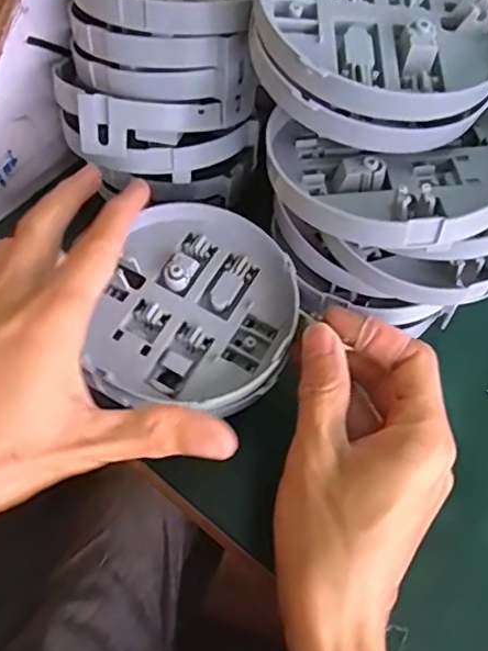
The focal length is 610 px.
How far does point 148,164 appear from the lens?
0.307 m

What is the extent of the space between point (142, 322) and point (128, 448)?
3.30 inches

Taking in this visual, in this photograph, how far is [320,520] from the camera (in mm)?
236

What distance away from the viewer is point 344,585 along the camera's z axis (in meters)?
0.227

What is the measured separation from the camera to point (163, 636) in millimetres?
522

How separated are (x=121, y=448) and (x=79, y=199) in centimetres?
12.3

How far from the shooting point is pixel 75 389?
0.233 metres

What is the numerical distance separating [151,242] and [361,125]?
0.400ft

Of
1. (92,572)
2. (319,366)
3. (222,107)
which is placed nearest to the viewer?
(319,366)

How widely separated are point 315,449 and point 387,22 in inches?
6.90

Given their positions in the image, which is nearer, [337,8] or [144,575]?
[337,8]

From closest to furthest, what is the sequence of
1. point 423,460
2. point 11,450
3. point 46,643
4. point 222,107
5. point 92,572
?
point 11,450 < point 423,460 < point 222,107 < point 46,643 < point 92,572

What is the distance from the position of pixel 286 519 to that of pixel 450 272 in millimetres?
129

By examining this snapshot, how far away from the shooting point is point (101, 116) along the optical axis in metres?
0.292

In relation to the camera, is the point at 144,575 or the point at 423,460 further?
the point at 144,575

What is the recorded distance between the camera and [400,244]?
0.744 feet

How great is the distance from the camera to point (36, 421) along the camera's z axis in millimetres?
220

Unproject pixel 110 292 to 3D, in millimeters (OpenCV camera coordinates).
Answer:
(-65, -16, 297)

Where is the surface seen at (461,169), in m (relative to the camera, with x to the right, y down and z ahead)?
(0.089, -0.064, 0.255)

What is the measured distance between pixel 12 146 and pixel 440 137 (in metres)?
0.235

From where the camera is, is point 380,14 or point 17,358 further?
point 380,14

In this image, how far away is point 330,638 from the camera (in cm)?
22.5

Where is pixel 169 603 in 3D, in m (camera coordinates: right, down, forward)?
(-0.066, 0.246, 0.540)
